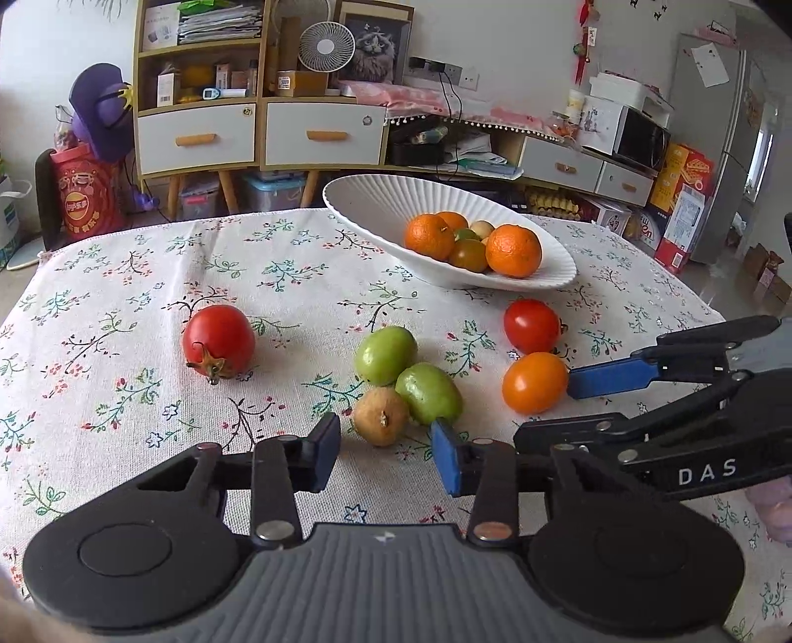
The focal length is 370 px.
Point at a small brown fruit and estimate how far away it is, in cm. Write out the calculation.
Position in the image: (380, 414)
Edge pixels: (362, 437), (399, 395)
Span in pixels = sqrt((399 - 362)**2 + (437 - 395)**2) = 56 px
Physical span ~ 2.4 cm
Distance = focal length * physical span / span in pixels = 370 * 2.4 / 56 = 15.9 cm
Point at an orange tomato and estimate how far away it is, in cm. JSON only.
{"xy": [534, 383], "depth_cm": 17.2}
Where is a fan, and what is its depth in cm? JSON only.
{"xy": [325, 43], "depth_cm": 85.7}
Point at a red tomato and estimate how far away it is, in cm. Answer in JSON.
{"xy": [218, 340], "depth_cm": 16.4}
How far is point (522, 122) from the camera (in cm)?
111.3
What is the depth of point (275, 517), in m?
0.064
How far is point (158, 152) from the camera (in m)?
0.809
